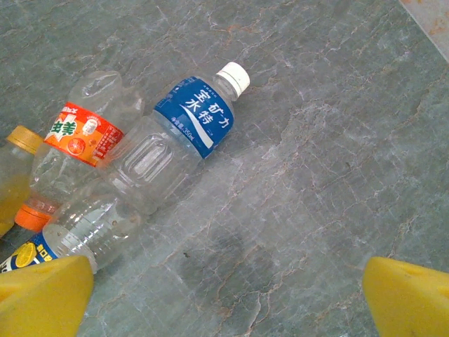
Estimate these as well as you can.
In image coordinates where x increases rightward, what sign, negative or positive, does the horizontal displacement from the orange-red label at <80, 133> to the blue-labelled bottle at <165, 145> have?
A) positive B) negative
Answer:
A) positive
If the orange-red label at <80, 133> drifted to the right in the image, would it gain clearance from the blue-labelled bottle at <165, 145>?
A) no B) yes
Answer:
A) no
